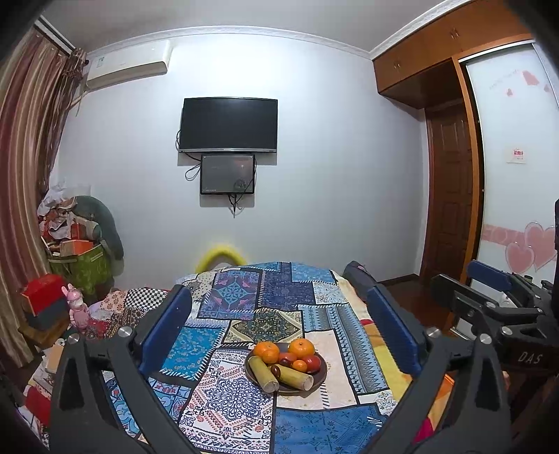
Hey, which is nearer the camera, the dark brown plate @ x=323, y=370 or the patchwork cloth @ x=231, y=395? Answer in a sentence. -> Weighing the dark brown plate @ x=323, y=370 against the patchwork cloth @ x=231, y=395 for camera distance, the nearer is the patchwork cloth.
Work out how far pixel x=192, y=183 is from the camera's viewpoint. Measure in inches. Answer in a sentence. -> From the lens, pixel x=192, y=183 is about 58 inches away.
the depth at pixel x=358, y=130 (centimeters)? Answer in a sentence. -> In this image, the depth of pixel x=358, y=130 is roughly 172 centimeters.
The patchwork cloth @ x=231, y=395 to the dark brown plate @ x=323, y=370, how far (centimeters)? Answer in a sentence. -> The actual distance between the patchwork cloth @ x=231, y=395 and the dark brown plate @ x=323, y=370 is close to 22 centimeters.
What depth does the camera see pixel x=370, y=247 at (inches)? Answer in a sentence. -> From the lens, pixel x=370, y=247 is about 77 inches away.
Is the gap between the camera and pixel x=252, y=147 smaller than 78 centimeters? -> Nope
